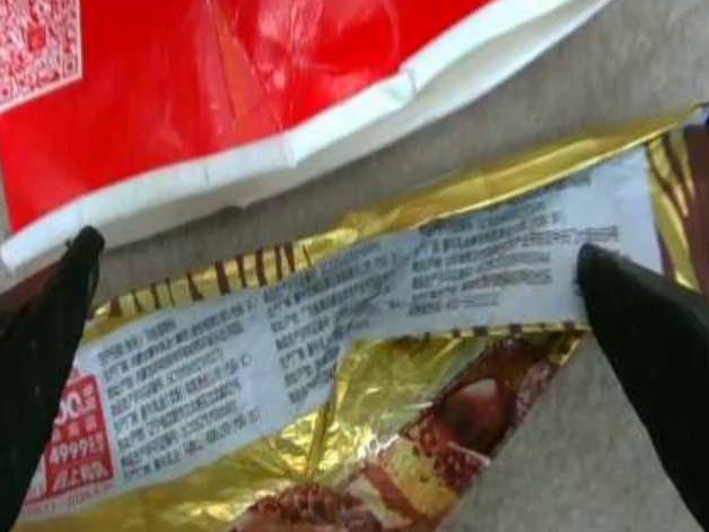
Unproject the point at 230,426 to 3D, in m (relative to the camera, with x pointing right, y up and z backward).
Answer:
(-0.032, -0.031, -0.139)

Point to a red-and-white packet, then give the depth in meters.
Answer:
(264, 33), 0.151 meters

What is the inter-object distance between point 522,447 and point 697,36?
0.100 meters

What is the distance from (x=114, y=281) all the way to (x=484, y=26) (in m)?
0.116

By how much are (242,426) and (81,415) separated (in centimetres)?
4.2

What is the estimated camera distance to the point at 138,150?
14.3 centimetres

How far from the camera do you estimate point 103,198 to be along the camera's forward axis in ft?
0.460

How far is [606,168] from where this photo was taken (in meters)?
0.141

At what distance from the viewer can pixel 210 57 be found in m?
0.149

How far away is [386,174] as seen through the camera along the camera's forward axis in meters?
0.162

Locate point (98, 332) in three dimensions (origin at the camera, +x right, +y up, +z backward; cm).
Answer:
(-6.8, -1.3, -13.9)

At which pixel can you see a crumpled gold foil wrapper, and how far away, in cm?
(298, 393), 14.1 cm

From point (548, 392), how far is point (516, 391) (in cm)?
2.8

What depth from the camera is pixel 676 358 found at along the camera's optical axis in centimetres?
9.8

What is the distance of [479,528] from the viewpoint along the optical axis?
159mm

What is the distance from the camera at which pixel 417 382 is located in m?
0.141
